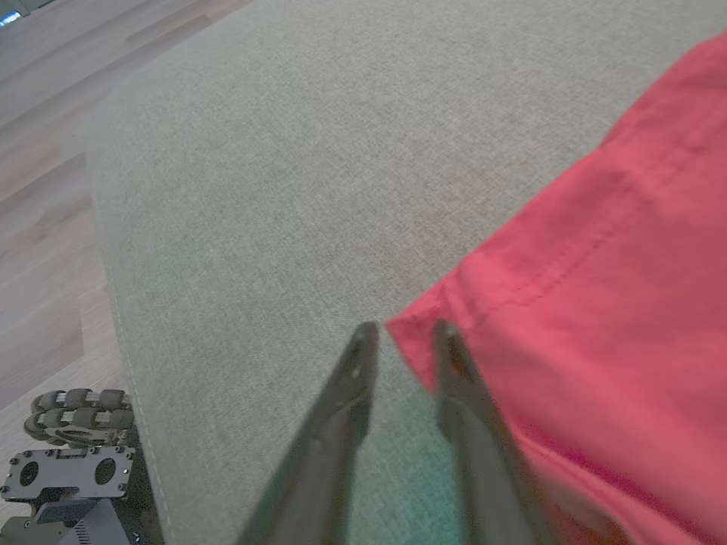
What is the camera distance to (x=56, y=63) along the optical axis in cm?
175.5

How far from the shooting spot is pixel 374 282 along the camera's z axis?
15.8cm

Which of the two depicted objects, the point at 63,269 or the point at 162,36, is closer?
the point at 63,269

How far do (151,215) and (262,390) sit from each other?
16.3cm

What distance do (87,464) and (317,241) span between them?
1.294 feet

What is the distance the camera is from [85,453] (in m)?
0.39

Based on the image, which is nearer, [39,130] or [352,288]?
[352,288]

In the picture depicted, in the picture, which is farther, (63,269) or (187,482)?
(63,269)

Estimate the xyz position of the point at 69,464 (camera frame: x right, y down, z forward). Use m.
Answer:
(-0.306, 0.199, 0.390)

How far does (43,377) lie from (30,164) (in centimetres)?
87.3

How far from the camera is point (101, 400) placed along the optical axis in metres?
0.40

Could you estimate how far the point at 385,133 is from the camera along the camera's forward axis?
206mm

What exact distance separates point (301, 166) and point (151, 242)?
0.350 feet

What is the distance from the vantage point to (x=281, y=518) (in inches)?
2.14

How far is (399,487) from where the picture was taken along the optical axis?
0.377 feet

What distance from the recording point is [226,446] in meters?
0.15

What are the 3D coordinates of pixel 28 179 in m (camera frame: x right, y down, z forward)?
(-0.997, -0.275, 1.194)

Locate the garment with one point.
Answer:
[672, 264]
